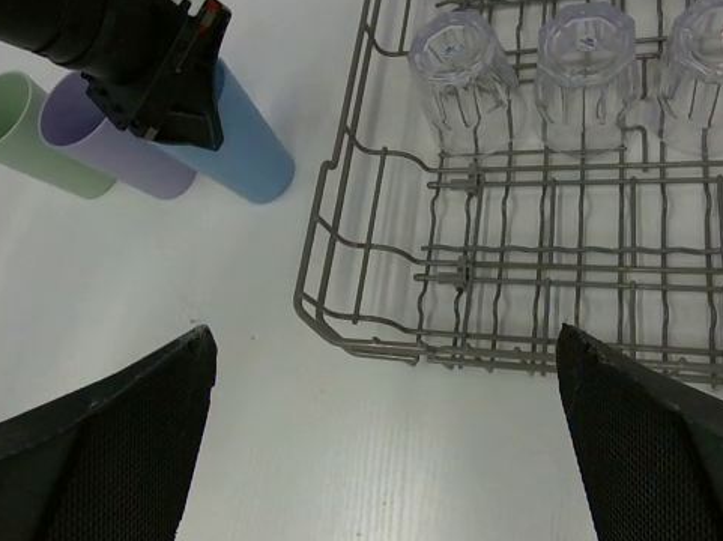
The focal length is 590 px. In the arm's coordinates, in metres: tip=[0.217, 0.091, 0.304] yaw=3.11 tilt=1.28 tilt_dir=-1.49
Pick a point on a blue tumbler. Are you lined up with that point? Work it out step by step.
Blue tumbler: pixel (253, 166)
Going straight down, the gripper lands at: (526, 442)
Gap right in the image ≈ -0.200 m
Gap up in the image ≈ 0.226 m
Image right, in the arm's axes = (cos(yaw), sin(yaw)) = (cos(3.11), sin(3.11)) = (-1.000, 0.032)
Image up, in the arm's axes = (-sin(yaw), cos(yaw)) = (-0.032, -1.000)
Move = gap right · image right + gap up · image up = -0.200 · (-1.000, 0.032) + 0.226 · (-0.032, -1.000) = (0.193, -0.232) m
Goal = tip + move = (0.217, 0.091) + (0.193, -0.232) = (0.410, -0.141) m
Length of the move = √(0.193² + (-0.232)²) = 0.302 m
Lined up (within 0.02 m)? 0.302 ≥ 0.02, so no
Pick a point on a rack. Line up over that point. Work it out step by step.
Rack: pixel (720, 269)
Going straight down, the gripper lands at: (526, 442)
Gap right in the image ≈ 0.142 m
Gap up in the image ≈ 0.107 m
Image right, in the arm's axes = (cos(yaw), sin(yaw)) = (cos(3.11), sin(3.11)) = (-1.000, 0.032)
Image up, in the arm's axes = (-sin(yaw), cos(yaw)) = (-0.032, -1.000)
Move = gap right · image right + gap up · image up = 0.142 · (-1.000, 0.032) + 0.107 · (-0.032, -1.000) = (-0.145, -0.102) m
Goal = tip + move = (0.217, 0.091) + (-0.145, -0.102) = (0.072, -0.011) m
Length of the move = √((-0.145)² + (-0.102)²) = 0.177 m
Already lined up (within 0.02 m)? 0.177 ≥ 0.02, so no
